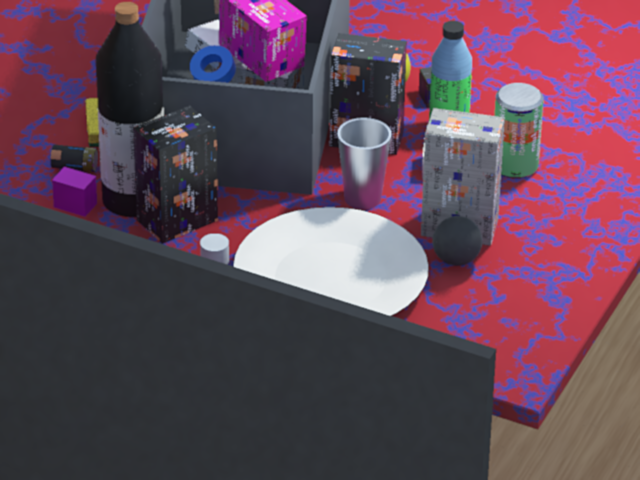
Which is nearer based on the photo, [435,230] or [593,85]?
[435,230]

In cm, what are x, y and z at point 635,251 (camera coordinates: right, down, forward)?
(42.6, 1.6, 367.3)

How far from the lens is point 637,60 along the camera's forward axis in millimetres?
4041

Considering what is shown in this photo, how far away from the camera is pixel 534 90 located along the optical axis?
376.0cm

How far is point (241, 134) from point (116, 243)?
49.6cm

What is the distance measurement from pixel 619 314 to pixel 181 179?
155.7 centimetres

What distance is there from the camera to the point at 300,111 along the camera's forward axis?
3.685m

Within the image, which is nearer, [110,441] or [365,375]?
[365,375]

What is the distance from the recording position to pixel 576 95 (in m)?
3.967

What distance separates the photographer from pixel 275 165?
3.746 metres

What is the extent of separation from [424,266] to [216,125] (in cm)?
35.7

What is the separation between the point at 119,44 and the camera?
11.730 ft

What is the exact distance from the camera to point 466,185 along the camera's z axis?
3627 mm

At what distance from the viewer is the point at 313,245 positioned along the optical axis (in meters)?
3.670

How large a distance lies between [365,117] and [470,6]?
1.380 ft

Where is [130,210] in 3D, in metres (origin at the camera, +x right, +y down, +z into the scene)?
(-0.259, -0.040, 3.715)

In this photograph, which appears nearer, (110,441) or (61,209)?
(110,441)
